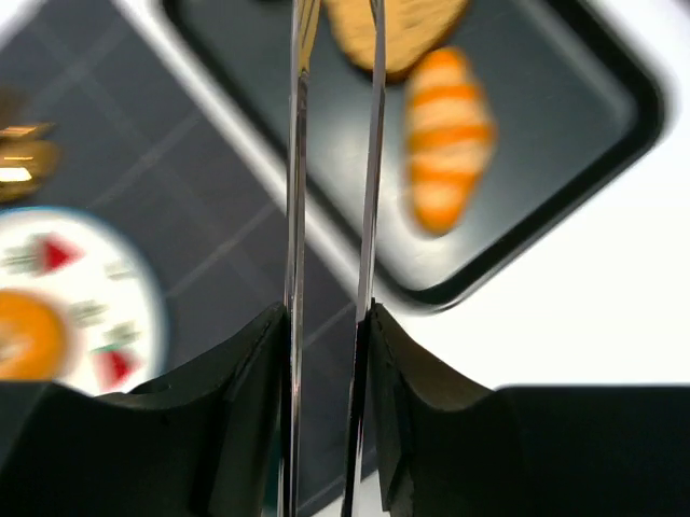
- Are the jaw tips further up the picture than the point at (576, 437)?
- Yes.
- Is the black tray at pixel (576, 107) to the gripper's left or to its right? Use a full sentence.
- For alignment with the black tray at pixel (576, 107), the direction of travel is right.
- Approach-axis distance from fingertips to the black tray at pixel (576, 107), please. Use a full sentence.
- Moving straight along its axis, the tool tip reaches the level of the black tray at pixel (576, 107) after 20.5 centimeters.
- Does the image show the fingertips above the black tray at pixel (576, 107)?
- No.
